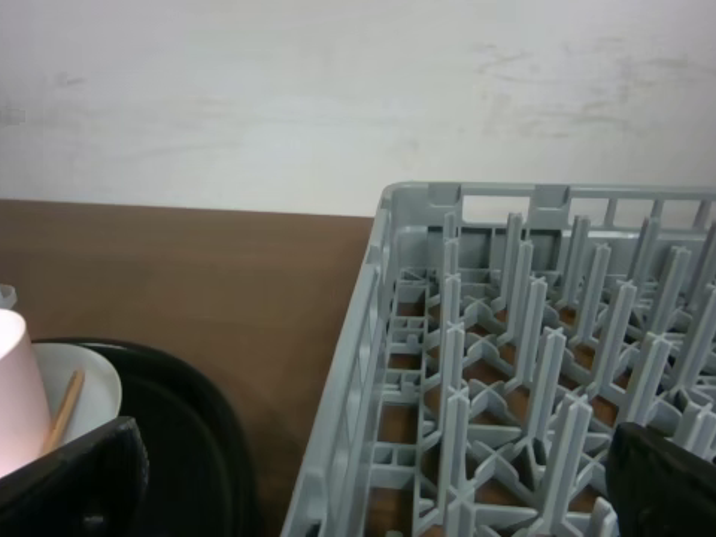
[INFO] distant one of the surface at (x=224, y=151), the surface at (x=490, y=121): The surface at (x=224, y=151).
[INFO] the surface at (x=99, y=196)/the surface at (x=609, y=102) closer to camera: The surface at (x=609, y=102).
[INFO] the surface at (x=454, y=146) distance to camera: 0.58 m.
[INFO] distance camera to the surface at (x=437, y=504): 0.25 m.
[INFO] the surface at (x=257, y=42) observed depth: 0.57 m.
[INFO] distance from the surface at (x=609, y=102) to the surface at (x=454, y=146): 0.18 m.
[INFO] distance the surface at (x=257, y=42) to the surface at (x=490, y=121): 0.29 m.
